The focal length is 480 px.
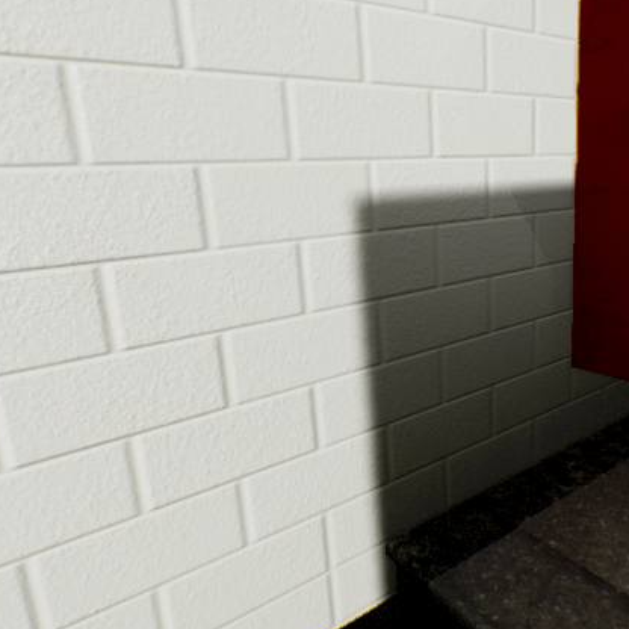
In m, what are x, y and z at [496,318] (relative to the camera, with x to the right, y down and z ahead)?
(0.55, 0.01, 1.41)

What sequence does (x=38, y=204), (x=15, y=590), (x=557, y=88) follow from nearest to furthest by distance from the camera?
(x=38, y=204), (x=15, y=590), (x=557, y=88)

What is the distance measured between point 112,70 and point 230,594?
1.09 metres

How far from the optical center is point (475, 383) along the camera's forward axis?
55.3 inches

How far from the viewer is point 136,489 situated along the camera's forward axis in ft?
3.20

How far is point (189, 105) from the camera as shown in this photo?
0.91 m

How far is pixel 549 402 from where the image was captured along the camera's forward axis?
160 centimetres

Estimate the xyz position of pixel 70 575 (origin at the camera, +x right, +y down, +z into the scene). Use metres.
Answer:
(-0.45, 0.48, 0.94)

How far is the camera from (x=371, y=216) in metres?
1.14

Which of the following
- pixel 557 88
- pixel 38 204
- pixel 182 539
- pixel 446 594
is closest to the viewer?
pixel 38 204

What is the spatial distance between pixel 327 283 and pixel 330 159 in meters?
0.28

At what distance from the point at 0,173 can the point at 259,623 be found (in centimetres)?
108

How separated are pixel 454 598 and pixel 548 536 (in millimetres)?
346

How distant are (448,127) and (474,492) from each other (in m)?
1.07

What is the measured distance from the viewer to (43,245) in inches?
33.0

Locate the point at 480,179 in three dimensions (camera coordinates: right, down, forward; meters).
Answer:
(0.46, -0.37, 1.30)

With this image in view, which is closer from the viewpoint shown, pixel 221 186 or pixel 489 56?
pixel 221 186

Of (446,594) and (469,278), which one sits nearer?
(446,594)

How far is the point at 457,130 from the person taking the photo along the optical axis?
123cm

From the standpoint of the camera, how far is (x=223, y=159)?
96cm

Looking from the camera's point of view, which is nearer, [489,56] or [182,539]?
[182,539]

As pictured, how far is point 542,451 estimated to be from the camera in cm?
162

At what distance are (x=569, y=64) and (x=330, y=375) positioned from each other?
119 centimetres
